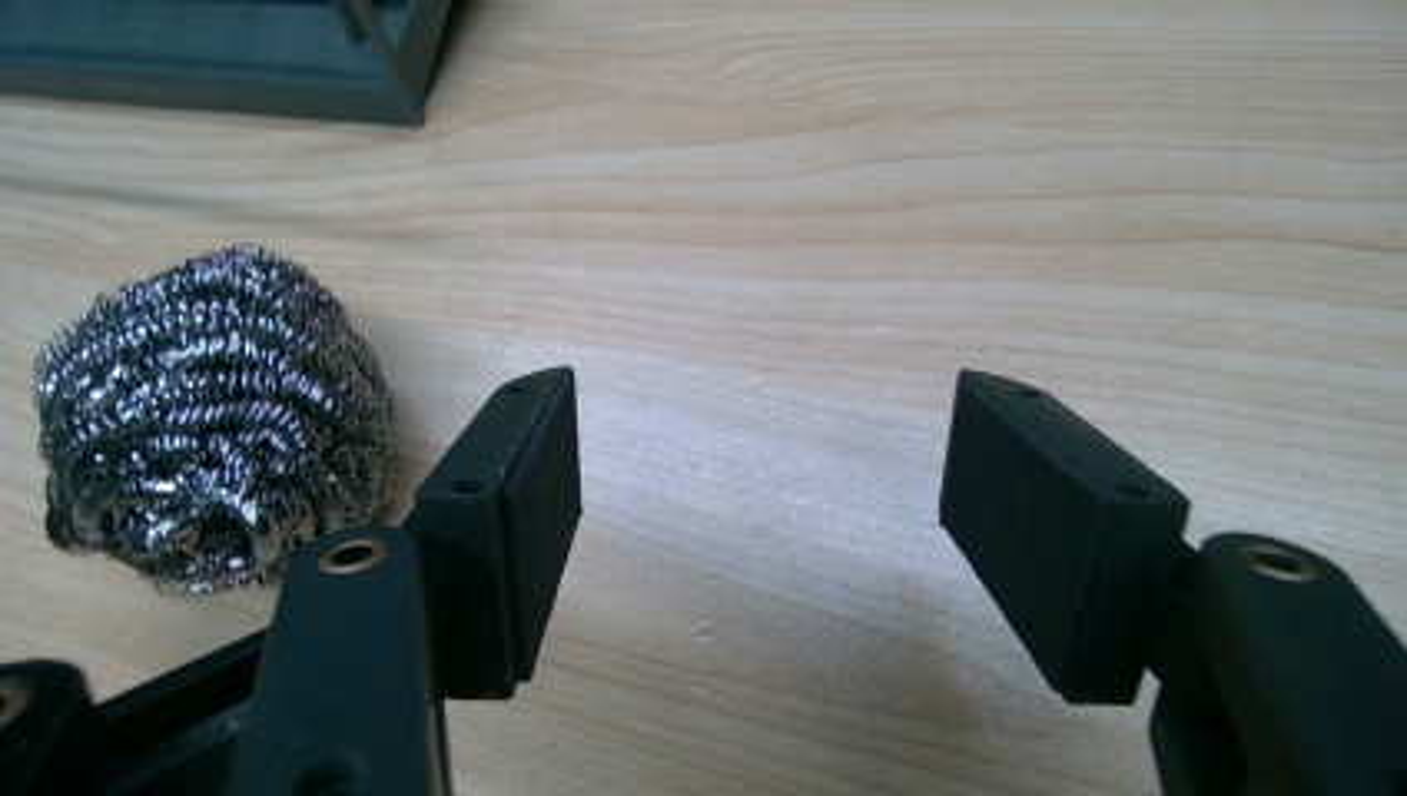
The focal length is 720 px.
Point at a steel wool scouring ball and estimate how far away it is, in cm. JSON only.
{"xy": [214, 393], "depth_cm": 10.8}
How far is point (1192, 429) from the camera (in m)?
0.128
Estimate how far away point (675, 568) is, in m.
0.128
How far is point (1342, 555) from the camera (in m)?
0.114
